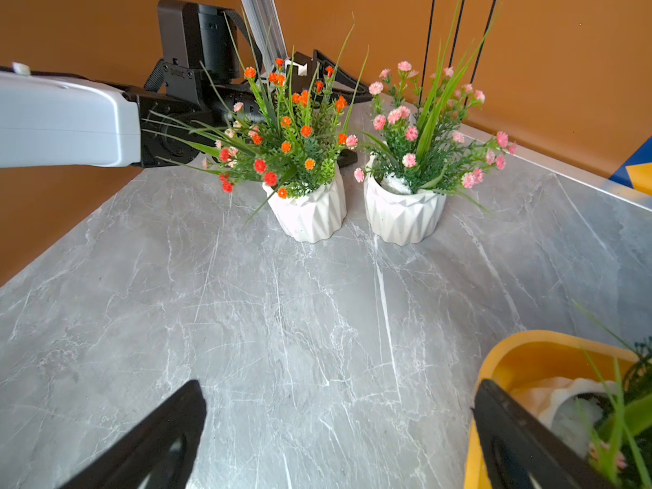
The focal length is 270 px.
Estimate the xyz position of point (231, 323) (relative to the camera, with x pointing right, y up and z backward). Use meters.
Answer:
(-0.108, -0.084, -0.322)

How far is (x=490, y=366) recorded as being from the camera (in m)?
0.19

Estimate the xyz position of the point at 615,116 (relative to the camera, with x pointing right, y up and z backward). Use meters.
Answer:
(0.334, 0.137, -0.297)

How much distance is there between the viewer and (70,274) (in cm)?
39.6

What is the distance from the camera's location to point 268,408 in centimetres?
27.5

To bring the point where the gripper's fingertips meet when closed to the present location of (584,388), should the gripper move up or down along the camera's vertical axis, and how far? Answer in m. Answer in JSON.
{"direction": "down", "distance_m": 0.035}

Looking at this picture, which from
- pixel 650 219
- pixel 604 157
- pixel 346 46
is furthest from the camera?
pixel 346 46

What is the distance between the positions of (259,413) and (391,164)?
258mm

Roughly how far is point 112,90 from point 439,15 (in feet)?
1.25

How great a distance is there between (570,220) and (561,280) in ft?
0.25

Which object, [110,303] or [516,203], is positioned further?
[110,303]

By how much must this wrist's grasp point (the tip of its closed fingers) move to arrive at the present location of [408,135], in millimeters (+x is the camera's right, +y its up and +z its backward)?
(61, 130, -118)

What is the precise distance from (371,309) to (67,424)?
0.34 meters

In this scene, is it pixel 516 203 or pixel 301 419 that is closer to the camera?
pixel 301 419

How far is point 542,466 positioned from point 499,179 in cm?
35.6

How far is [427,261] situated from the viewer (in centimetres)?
31.3

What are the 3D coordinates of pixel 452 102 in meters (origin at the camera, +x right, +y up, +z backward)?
(0.105, 0.110, -0.219)

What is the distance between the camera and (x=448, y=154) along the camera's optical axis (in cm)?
21.6

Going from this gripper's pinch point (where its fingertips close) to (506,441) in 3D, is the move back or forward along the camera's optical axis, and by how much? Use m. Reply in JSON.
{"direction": "back", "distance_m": 0.019}

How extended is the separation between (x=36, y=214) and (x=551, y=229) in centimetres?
69.3

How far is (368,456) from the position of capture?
243mm

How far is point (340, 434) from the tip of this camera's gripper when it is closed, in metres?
0.20

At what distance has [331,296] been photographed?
0.32 meters

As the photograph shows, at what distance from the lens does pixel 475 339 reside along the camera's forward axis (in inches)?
10.53

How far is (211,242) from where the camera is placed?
1.245 ft

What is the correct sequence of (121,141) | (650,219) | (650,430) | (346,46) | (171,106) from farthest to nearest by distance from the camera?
(346,46)
(650,219)
(171,106)
(121,141)
(650,430)

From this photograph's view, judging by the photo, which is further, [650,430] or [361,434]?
[361,434]
